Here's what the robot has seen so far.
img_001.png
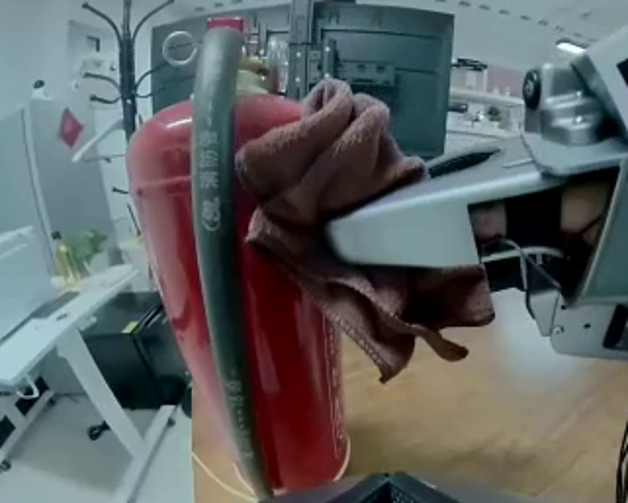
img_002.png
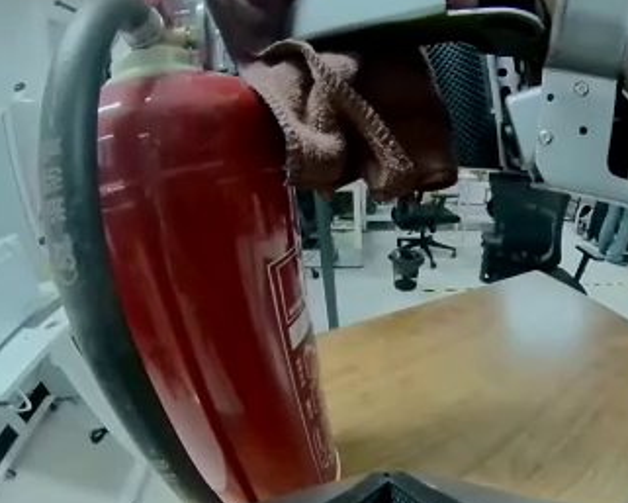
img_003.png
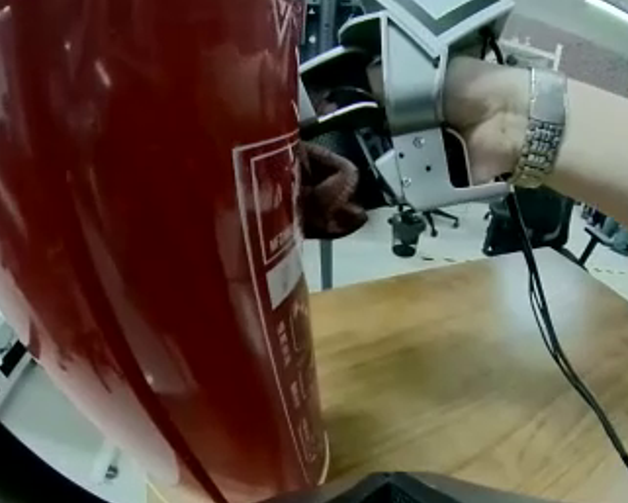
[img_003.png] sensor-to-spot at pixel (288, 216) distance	10.5 centimeters
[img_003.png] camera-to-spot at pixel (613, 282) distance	176.9 centimeters
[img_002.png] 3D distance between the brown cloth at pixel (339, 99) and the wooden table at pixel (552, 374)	54.9 centimeters
